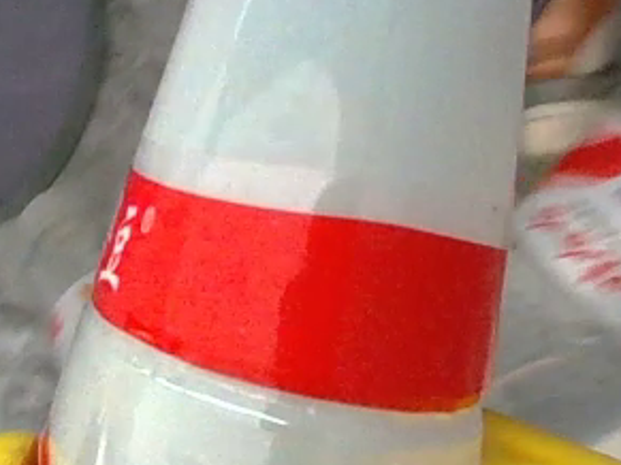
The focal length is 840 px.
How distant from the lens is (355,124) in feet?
0.219

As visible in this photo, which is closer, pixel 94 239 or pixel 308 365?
pixel 308 365

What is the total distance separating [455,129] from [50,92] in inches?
18.22

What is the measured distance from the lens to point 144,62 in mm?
496

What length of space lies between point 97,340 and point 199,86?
0.024 metres

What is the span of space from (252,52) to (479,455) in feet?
0.132

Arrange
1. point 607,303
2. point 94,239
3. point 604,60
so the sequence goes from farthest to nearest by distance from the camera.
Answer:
point 94,239 → point 604,60 → point 607,303

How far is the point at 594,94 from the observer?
30.7 cm

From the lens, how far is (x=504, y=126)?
0.074 m

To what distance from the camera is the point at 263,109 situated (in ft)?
0.223

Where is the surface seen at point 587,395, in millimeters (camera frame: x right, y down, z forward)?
(82, 48, 266)

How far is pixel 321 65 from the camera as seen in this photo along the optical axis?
0.068 meters

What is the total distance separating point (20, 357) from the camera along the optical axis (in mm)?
511

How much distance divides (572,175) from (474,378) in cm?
20.7

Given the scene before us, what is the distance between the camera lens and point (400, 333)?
6.7cm

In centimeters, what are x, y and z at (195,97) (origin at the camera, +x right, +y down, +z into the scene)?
(-1.0, -1.2, 7.2)

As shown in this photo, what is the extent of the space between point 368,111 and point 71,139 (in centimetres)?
47.6

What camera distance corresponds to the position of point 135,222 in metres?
0.073

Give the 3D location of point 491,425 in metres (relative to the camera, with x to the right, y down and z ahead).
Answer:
(0.019, 0.020, 0.091)

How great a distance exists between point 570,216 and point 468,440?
0.664 ft

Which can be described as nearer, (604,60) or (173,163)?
(173,163)

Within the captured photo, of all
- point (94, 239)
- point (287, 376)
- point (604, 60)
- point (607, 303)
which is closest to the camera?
point (287, 376)
